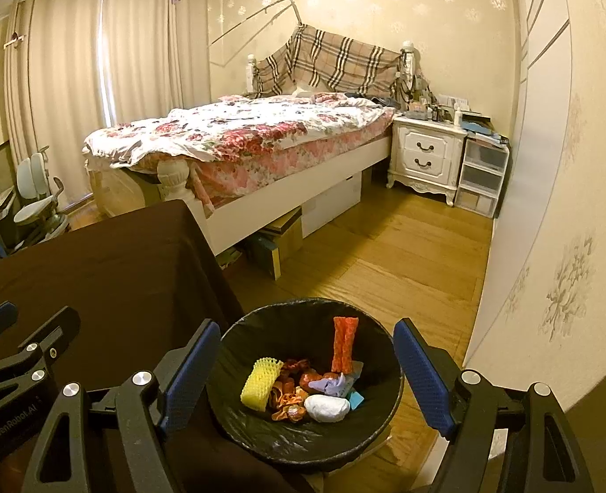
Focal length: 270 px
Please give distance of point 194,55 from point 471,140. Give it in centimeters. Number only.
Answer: 304.8
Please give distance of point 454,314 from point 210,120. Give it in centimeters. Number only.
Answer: 130.8
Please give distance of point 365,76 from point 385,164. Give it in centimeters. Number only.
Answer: 78.3
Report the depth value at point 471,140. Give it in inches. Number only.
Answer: 56.3
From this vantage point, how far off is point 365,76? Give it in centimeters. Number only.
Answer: 189.0
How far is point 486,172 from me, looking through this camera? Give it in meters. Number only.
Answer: 1.470
